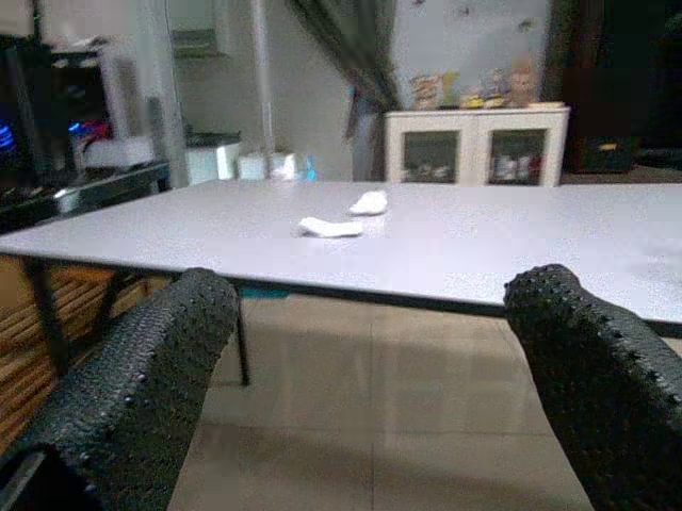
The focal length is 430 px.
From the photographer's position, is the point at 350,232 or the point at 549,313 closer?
the point at 549,313

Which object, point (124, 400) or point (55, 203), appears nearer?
point (124, 400)

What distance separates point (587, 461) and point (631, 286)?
0.47 metres

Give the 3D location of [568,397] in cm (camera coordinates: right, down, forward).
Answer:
(4.2, 2.7, 7.9)

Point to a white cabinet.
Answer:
(475,144)

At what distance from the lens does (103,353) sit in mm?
66

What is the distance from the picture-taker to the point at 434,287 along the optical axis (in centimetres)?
46.6

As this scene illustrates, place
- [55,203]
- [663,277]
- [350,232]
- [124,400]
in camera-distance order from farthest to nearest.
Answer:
[55,203], [350,232], [663,277], [124,400]

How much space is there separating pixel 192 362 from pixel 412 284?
1.351 ft

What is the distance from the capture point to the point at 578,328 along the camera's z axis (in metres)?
0.08

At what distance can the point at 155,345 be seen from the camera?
0.07m

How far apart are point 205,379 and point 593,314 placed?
0.07 meters

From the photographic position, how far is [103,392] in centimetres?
6.0

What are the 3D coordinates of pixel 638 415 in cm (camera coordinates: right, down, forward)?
(4.3, 2.4, 6.2)

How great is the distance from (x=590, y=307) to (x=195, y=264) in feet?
1.73

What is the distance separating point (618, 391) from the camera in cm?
6.6

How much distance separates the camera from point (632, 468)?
64 mm

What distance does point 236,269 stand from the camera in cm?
53.4
